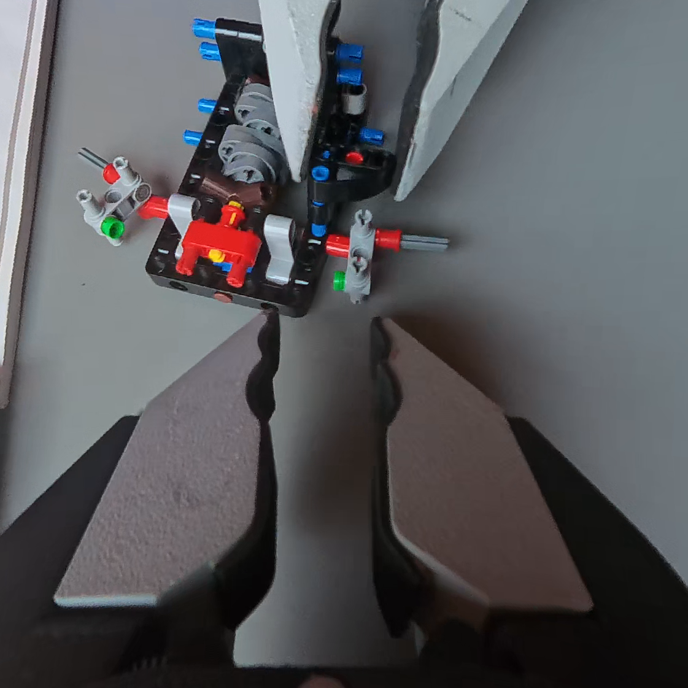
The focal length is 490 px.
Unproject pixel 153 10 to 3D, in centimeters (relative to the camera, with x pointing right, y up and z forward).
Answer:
(-8.2, 14.3, 21.7)

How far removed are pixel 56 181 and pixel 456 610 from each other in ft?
0.662

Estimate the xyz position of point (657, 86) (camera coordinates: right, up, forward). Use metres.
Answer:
(0.120, 0.098, 0.199)

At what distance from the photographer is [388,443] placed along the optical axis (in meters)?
0.088

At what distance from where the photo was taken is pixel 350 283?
0.504 ft

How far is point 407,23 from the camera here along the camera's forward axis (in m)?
0.212

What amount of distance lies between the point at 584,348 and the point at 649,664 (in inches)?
4.77

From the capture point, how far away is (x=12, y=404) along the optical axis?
0.523 ft

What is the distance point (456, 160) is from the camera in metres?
0.189

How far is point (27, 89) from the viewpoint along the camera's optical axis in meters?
0.197

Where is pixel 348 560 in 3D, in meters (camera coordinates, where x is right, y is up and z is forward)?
(0.001, -0.064, 0.143)

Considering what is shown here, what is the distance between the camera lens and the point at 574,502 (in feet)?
0.253

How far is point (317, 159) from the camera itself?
0.461 ft

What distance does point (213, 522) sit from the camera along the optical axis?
2.83 inches
